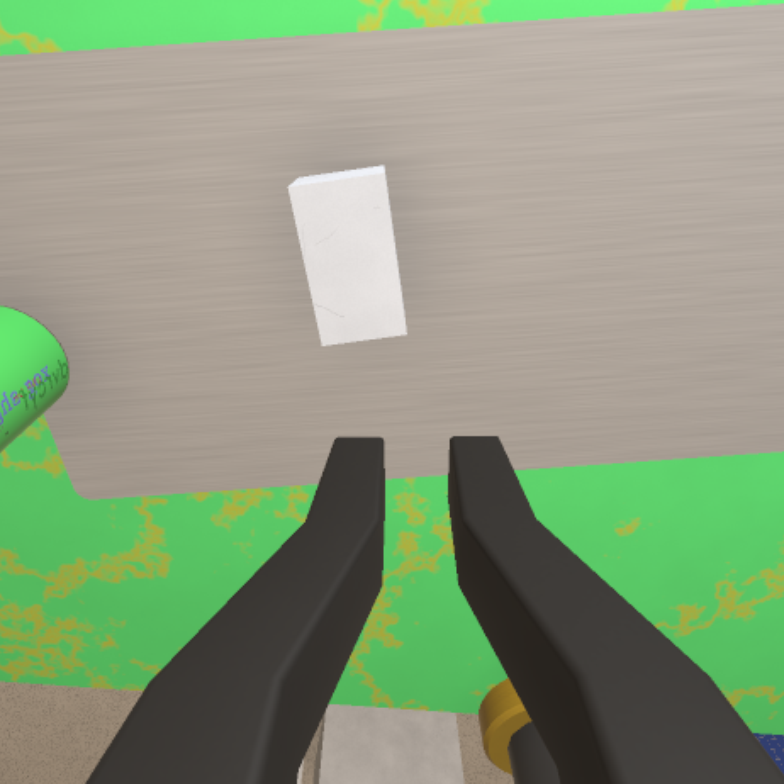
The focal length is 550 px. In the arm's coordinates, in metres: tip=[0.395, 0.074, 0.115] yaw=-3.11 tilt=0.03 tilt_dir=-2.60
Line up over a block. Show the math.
Block: at (350, 255)
Where the gripper would land: (397, 273)
Error right in the image ≈ -0.018 m
Error up in the image ≈ 0.007 m
Image right, in the arm's axes = (cos(yaw), sin(yaw)) = (cos(-3.11), sin(-3.11)) = (-1.000, -0.032)
Image up, in the arm's axes = (-sin(yaw), cos(yaw)) = (0.032, -1.000)
Move = error right × image right + error up × image up = -0.018 × (-1.000, -0.032) + 0.007 × (0.032, -1.000) = (0.018, -0.006) m
New position = tip + move = (0.395, 0.074) + (0.018, -0.006) = (0.413, 0.068) m
Length of the move = √(0.018² + (-0.006)²) = 0.019 m
Lined up before moving (within 0.02 m)? 0.019 < 0.02, so yes
